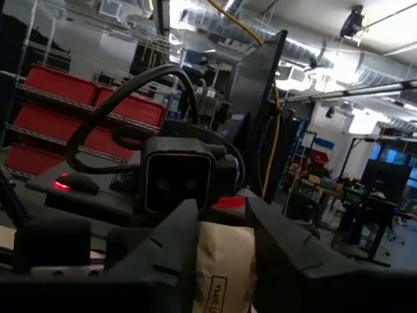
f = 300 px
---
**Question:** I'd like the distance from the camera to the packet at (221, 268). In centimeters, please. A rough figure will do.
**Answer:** 8 cm

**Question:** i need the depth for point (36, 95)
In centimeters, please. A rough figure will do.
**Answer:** 250 cm

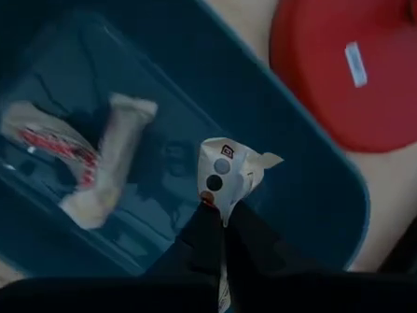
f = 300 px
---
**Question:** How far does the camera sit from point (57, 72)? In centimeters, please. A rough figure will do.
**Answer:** 17 cm

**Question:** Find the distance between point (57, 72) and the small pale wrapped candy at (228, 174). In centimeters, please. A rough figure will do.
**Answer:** 14 cm

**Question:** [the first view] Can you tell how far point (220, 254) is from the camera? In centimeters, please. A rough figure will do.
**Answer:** 9 cm

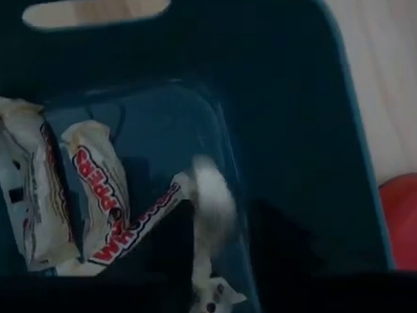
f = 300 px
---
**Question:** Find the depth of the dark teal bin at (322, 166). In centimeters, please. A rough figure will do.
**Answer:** 12 cm

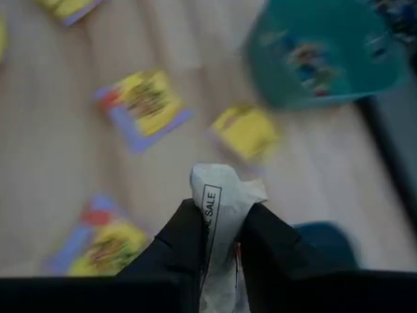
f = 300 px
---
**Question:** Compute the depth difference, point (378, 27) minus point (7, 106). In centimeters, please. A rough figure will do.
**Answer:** 17 cm

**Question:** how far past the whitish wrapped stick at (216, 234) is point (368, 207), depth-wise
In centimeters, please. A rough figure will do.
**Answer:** 34 cm

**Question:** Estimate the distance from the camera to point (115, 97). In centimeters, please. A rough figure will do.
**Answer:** 32 cm

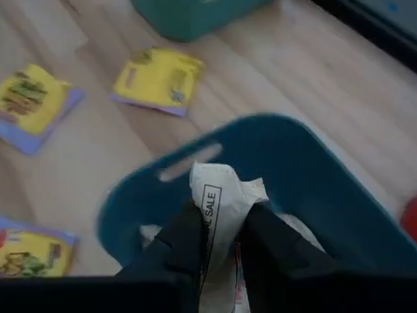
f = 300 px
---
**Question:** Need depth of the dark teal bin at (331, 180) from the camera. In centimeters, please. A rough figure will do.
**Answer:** 19 cm

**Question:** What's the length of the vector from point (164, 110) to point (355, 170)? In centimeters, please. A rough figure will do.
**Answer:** 18 cm

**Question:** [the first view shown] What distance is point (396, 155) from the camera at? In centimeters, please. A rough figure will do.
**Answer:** 566 cm

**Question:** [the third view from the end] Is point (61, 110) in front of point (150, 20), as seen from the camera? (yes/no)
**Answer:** no

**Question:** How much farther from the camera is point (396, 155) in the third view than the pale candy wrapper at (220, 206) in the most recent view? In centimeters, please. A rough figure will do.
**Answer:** 11 cm

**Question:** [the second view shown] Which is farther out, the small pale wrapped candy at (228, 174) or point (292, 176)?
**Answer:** point (292, 176)

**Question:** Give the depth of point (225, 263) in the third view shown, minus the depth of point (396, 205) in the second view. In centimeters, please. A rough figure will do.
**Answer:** -9 cm

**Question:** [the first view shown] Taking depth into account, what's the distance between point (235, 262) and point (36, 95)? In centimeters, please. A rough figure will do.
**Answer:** 289 cm

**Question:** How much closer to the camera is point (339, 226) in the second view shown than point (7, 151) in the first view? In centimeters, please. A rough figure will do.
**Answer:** 238 cm

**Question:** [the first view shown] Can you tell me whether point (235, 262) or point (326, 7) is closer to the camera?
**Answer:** point (235, 262)

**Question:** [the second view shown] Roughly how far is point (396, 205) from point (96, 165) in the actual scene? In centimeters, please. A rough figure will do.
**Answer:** 24 cm

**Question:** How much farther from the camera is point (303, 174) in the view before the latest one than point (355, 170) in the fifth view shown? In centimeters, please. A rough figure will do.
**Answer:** 13 cm

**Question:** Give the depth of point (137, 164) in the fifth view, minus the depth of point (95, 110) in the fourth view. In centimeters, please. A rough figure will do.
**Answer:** -5 cm

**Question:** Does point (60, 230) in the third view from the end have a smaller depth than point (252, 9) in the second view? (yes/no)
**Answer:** yes

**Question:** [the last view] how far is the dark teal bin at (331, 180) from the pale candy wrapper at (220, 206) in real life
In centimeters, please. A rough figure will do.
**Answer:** 12 cm

